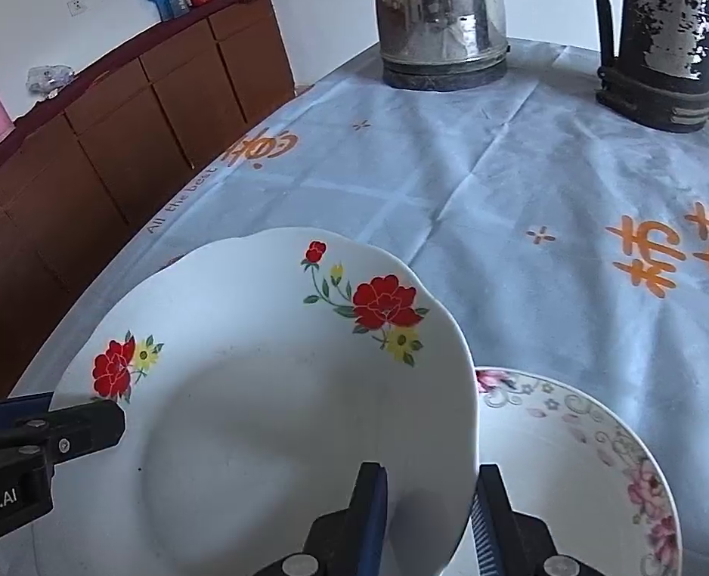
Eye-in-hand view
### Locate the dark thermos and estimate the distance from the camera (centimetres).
column 669, row 4, 29.6 cm

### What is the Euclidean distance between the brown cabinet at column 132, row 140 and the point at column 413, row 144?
176.7 cm

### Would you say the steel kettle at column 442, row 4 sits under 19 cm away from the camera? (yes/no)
no

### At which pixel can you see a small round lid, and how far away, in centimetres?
not in the image

